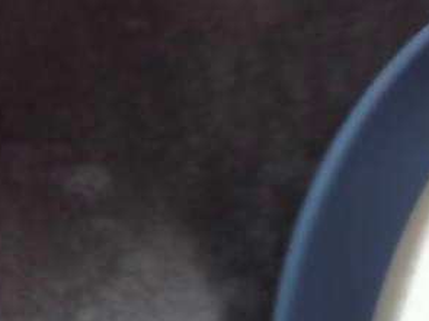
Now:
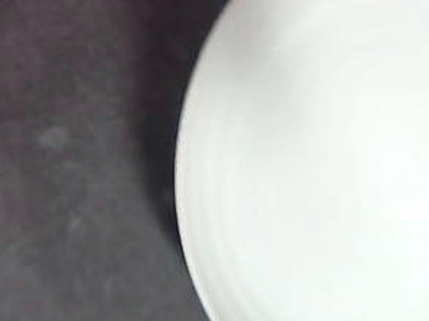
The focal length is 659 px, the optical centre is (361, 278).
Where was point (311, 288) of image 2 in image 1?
out of view
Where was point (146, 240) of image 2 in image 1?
out of view
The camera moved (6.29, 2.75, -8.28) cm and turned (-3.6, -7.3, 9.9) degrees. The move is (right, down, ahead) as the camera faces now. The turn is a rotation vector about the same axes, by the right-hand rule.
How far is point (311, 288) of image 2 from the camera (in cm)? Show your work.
Same point in image 1: out of view, so can't triangulate
Estimated depth ≈ 27.3 cm
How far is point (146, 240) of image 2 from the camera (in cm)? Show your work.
Same point in image 1: out of view, so can't triangulate
Estimated depth ≈ 25.1 cm
